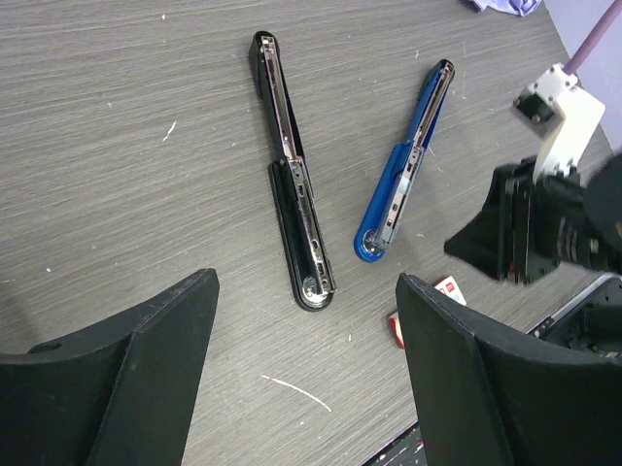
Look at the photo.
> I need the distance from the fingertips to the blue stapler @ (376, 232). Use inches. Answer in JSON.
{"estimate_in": 10.5}
